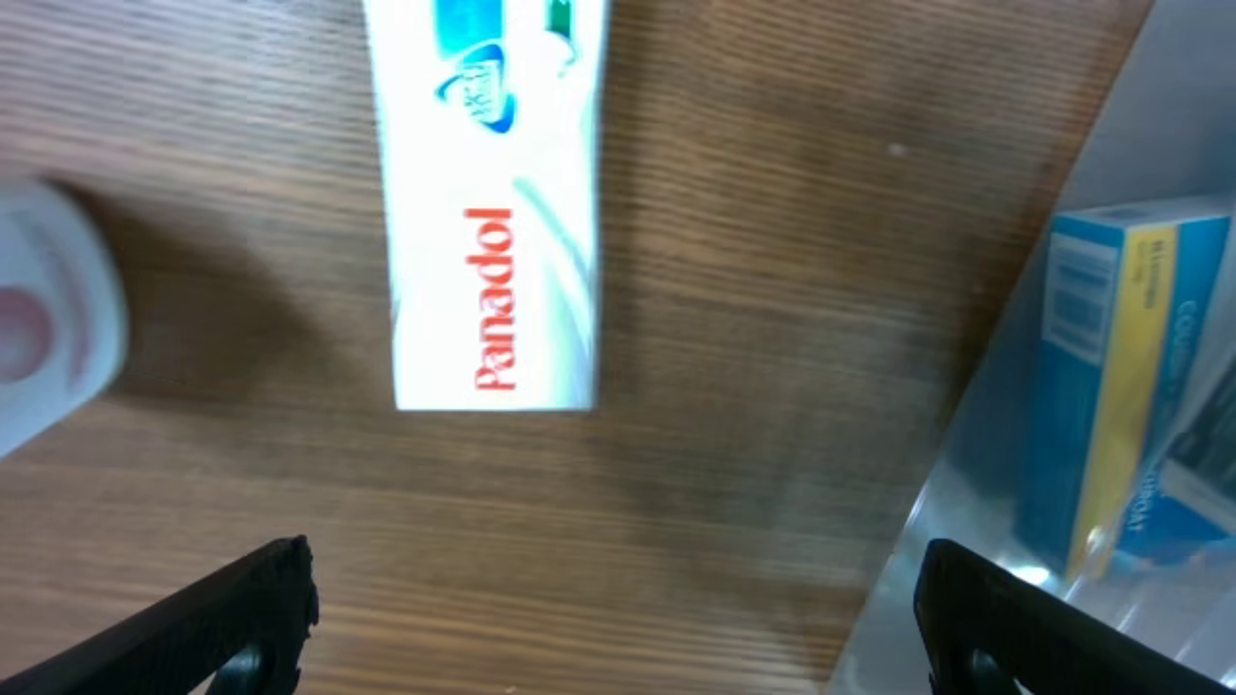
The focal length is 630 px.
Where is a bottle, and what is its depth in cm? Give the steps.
Pixel: (62, 298)
Edge pixels: (63, 195), (63, 417)
Apparent size = 417 - 195 = 222 px
Physical size: about 5.7 cm
Distance from the camera = focal length * physical size / apparent size = 630 * 5.7 / 222 = 16.2 cm
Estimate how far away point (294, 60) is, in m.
0.155
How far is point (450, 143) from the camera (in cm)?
13.7
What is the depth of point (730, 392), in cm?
19.7
